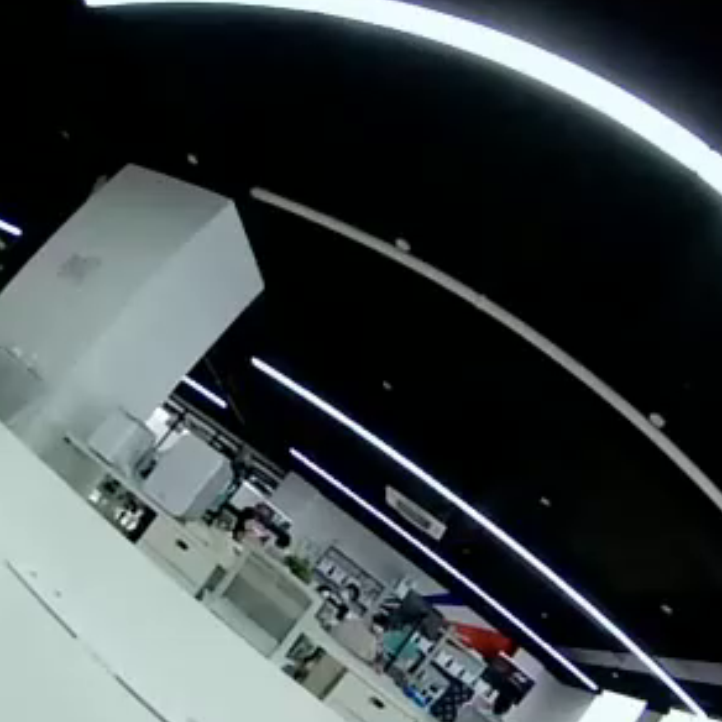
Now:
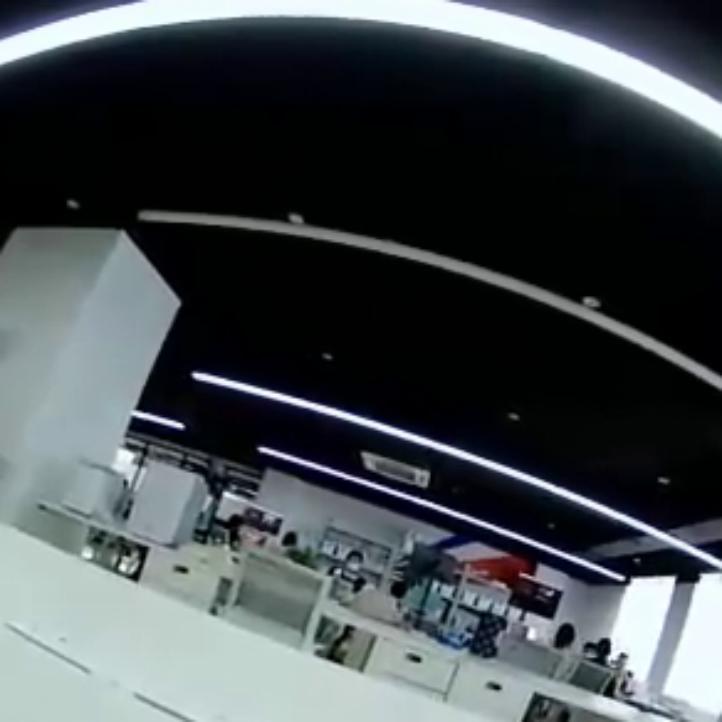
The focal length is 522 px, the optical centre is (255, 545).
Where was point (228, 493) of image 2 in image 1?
[247, 483]
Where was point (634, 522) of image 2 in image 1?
[624, 639]
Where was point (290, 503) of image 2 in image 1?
[302, 511]
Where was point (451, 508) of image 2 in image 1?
[454, 566]
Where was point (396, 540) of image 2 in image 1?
[392, 580]
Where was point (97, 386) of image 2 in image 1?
[157, 341]
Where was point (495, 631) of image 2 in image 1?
[460, 700]
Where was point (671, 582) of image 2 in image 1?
[640, 706]
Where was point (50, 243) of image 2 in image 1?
[157, 189]
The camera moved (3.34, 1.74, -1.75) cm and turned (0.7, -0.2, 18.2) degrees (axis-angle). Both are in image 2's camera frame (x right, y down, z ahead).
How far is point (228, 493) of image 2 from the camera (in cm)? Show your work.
Same point in image 1: (247, 483)
Lens distortion: small
With the camera's turn undone = (247, 483) rotated by (-0.7, 0.2, -18.2) degrees = (231, 495)
Parallax in x = 231 - 228 = 3 px, too small to triangulate
Depth ≈ 486.9 cm
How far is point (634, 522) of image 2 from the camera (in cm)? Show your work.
Same point in image 1: (624, 639)
Lens distortion: too large to triangulate
Depth ≈ 407.8 cm
